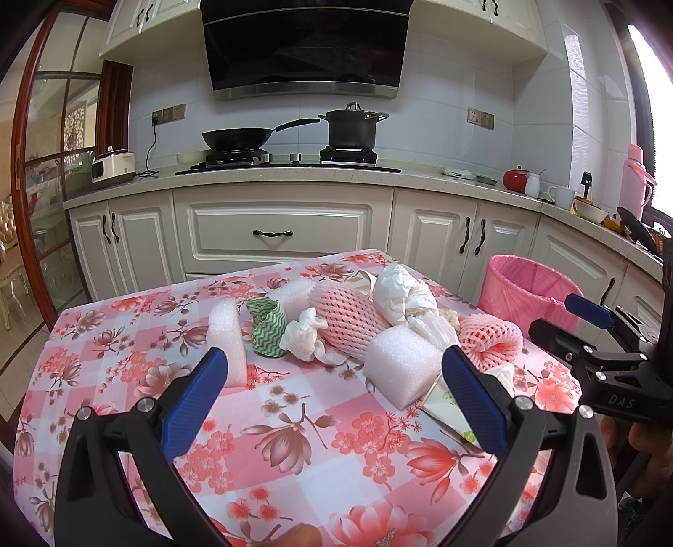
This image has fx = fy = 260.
1. depth from camera for the wok seen at <236, 139>
Measure in cm.
85.4 cm.
2. dist the green zigzag cloth seen at <267, 328> to the wok seen at <236, 139> (cm)?
87.0 cm.
3. From the camera, how far is the green zigzag cloth seen at <267, 328> (cm)?
29.4 cm.
4. Estimate the true distance between the floral tablecloth seen at <295, 442> and the surface at <374, 164>. Measure in cm.
90.7 cm.
5. In the actual world, the surface at <282, 238> is how far from the surface at <446, 261> (cm)?
56.0 cm.
6. Estimate the distance between the camera and the floral tablecloth seen at <295, 442>. Measure in cm.
20.8 cm.
7. How far away from the viewer does the surface at <446, 261> sit (cm)?
83.9 cm.
8. Depth-wise, the surface at <282, 238> or the surface at <414, 416>: which comes first?
The surface at <414, 416>.
